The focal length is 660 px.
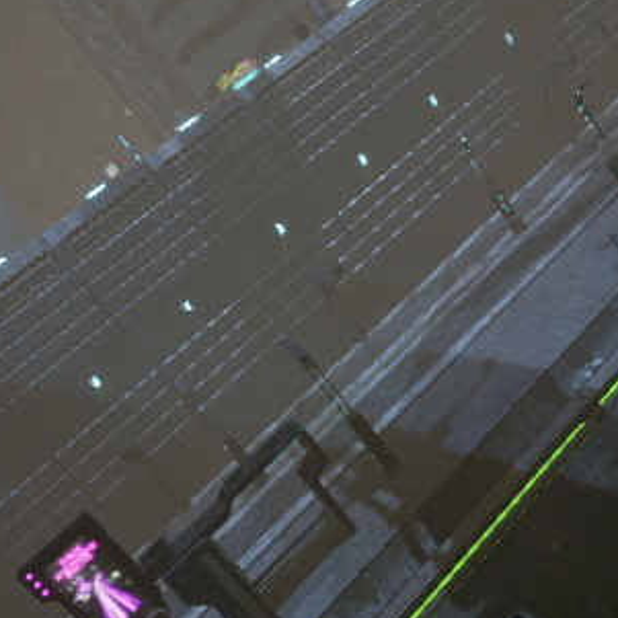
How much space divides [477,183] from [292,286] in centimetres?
1273

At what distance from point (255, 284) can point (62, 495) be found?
13146 millimetres

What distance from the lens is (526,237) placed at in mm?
31555

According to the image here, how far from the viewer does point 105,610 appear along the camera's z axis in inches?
732

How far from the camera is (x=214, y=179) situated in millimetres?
32054

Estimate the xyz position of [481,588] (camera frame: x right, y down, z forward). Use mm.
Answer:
(4385, 7057, 17028)

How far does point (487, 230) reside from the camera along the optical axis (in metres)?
36.1

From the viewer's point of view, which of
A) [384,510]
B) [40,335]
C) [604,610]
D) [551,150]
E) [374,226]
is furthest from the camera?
[551,150]

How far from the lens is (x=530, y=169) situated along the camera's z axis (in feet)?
127

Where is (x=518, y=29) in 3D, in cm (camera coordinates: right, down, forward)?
(1242, -1662, 3834)

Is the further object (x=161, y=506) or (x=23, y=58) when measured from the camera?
(x=23, y=58)

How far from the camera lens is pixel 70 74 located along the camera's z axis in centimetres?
6639

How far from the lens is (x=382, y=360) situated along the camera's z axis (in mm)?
30716

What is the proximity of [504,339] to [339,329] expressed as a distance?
11535 mm

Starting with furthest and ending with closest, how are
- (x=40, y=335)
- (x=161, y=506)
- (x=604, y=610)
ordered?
(x=161, y=506), (x=40, y=335), (x=604, y=610)

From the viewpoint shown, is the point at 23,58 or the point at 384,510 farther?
the point at 23,58

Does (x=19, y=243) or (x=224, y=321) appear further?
(x=19, y=243)

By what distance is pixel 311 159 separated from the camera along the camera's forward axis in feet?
111

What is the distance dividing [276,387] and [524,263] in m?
13.4

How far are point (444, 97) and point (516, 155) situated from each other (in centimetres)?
563

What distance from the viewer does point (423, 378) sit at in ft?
86.2

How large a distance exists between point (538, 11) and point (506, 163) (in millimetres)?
9670

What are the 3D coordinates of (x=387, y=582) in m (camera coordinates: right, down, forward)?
(2.19, 7.62, 18.78)
